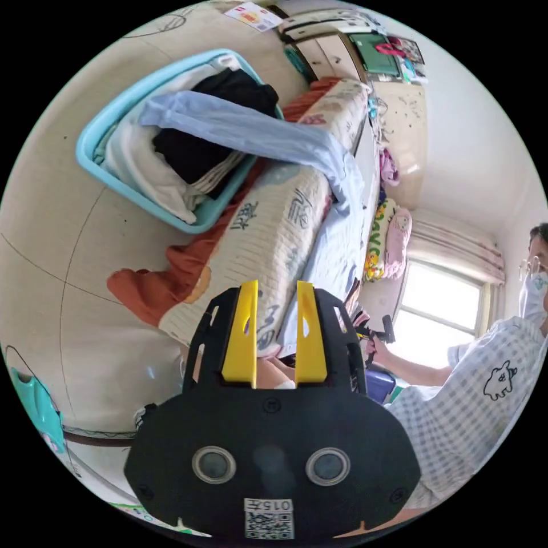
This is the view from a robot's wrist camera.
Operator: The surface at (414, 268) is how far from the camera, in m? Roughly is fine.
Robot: 2.2 metres
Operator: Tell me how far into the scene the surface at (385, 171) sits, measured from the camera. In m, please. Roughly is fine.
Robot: 1.6 metres
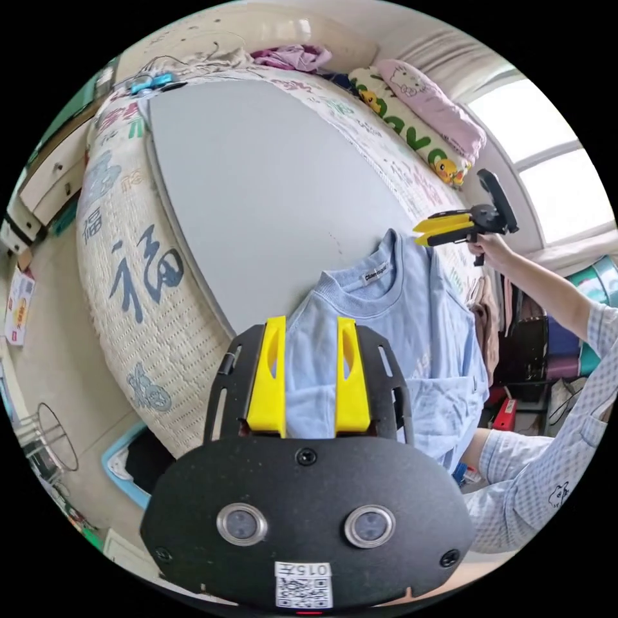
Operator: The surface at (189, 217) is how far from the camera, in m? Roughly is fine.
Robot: 0.2 metres
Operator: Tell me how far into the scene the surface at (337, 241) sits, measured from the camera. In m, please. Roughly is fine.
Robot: 0.3 metres
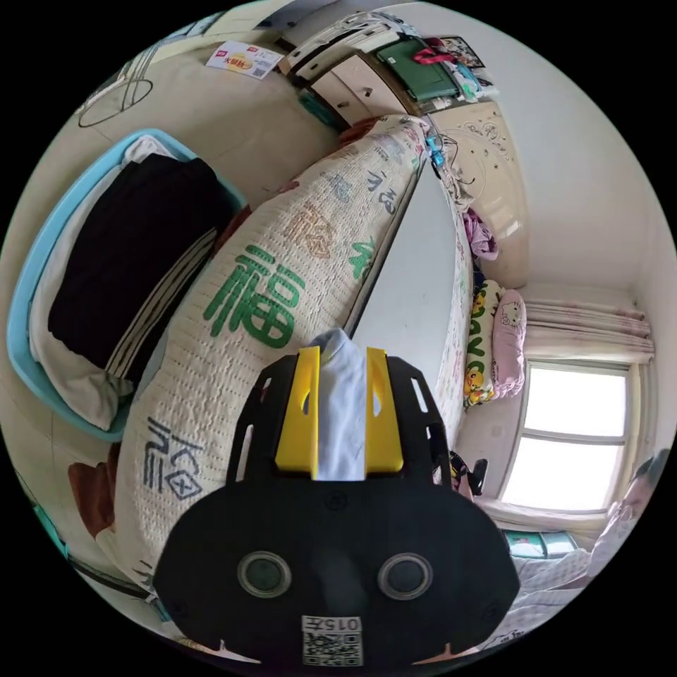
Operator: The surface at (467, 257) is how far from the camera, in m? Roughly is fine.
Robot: 1.4 metres
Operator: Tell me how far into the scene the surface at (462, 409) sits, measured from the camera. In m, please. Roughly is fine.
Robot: 1.7 metres
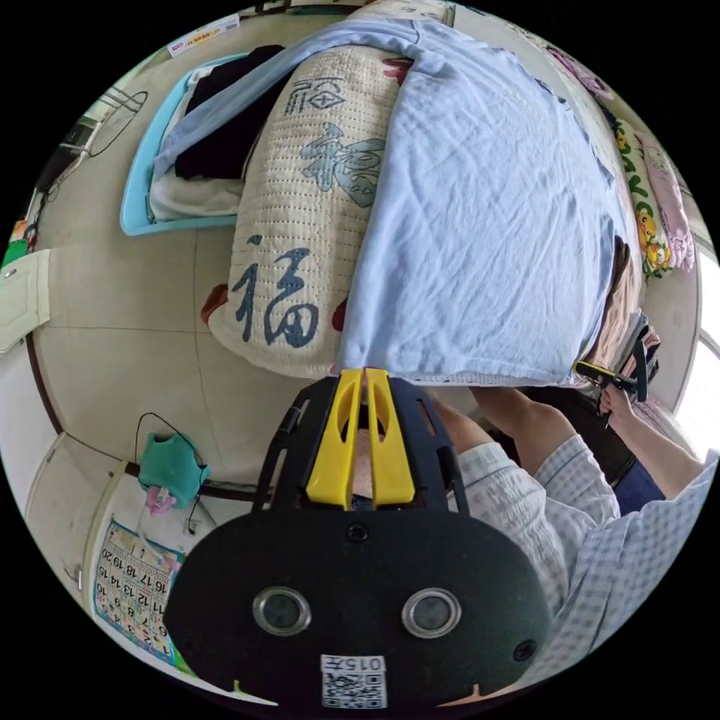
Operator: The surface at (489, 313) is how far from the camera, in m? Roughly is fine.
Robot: 0.2 metres
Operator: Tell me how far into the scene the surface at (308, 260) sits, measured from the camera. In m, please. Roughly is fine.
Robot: 0.2 metres
